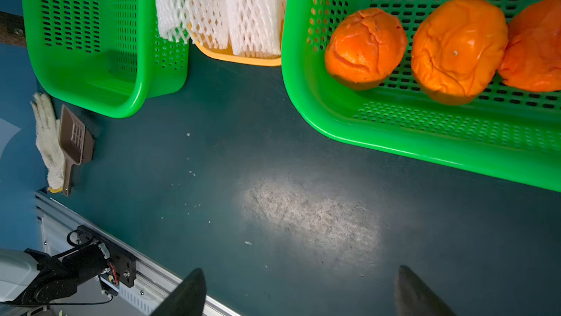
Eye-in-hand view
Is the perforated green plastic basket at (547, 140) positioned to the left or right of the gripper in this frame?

right

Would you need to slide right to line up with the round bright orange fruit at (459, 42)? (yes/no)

yes

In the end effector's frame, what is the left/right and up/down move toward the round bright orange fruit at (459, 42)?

right: 0.126 m, up: 0.079 m

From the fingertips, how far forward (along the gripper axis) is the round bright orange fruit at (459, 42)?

0.135 m

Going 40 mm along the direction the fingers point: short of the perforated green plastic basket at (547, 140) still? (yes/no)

yes

